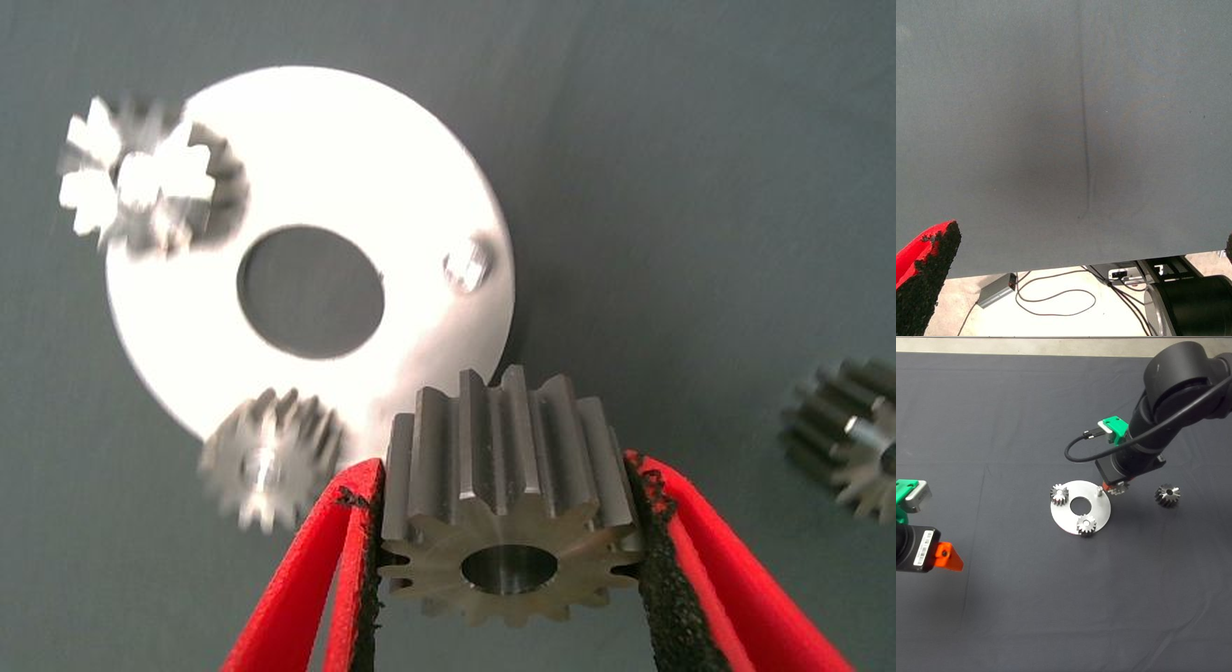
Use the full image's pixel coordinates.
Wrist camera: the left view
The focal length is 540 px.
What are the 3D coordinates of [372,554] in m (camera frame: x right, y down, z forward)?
(-0.012, 0.033, 0.078)

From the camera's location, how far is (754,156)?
0.184 metres

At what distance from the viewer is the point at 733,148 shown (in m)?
0.182

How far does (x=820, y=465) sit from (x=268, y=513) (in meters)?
0.191

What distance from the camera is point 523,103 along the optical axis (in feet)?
0.568

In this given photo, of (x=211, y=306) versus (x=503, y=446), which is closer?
(x=503, y=446)

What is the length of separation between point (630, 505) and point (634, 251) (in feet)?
0.415

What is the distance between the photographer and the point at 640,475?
8.2 cm

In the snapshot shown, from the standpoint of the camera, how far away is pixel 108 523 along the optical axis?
0.208 meters

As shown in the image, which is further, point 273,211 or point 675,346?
point 675,346

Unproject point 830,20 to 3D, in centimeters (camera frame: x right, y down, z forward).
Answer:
(12.3, -10.1, 17.4)

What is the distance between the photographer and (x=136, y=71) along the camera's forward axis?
162 mm

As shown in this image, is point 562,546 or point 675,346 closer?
point 562,546

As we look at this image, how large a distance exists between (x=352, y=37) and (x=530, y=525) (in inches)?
6.07

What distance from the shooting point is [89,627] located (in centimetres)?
22.3

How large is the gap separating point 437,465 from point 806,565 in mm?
229

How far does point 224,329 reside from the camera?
18.2 centimetres
